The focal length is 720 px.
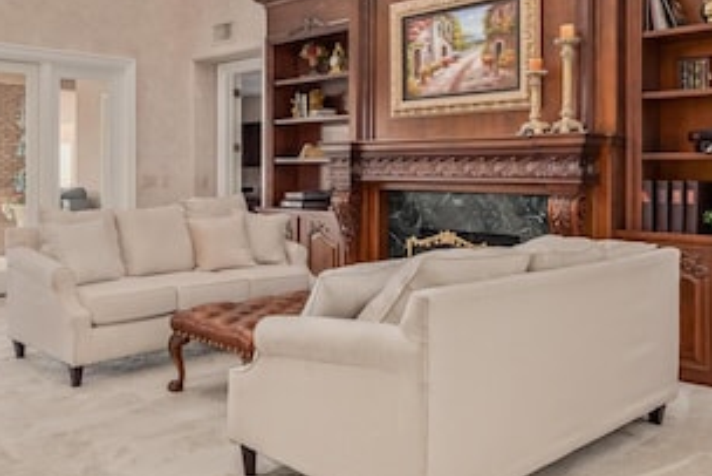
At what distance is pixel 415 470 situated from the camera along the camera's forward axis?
2.27 m

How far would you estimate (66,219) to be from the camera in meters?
4.25

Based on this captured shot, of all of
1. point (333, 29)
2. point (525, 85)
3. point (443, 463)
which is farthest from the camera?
point (333, 29)

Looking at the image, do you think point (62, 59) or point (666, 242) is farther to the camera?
point (62, 59)

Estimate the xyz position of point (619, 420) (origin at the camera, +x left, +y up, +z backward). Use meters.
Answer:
(-1.03, -0.72, -3.29)

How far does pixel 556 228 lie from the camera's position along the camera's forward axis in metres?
4.67

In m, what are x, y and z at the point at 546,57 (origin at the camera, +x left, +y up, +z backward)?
(-1.17, 1.16, -4.79)

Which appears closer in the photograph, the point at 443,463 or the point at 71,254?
the point at 443,463

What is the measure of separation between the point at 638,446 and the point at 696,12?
2622 mm

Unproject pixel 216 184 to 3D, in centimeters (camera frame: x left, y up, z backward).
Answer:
(156, 60, -781)

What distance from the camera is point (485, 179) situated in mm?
4960

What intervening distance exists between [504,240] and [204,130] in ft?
12.5

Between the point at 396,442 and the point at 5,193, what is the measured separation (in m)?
5.30

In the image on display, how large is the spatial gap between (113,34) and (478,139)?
159 inches

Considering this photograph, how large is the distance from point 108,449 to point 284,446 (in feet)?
2.81

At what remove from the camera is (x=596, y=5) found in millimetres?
4531

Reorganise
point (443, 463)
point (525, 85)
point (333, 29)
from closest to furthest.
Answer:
point (443, 463) → point (525, 85) → point (333, 29)

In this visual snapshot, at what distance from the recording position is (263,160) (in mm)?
6944

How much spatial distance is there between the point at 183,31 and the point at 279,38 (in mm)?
1558

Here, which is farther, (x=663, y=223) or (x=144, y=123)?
(x=144, y=123)

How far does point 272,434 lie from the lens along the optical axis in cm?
268

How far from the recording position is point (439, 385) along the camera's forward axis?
2265mm

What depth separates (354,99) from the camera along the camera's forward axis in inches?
226
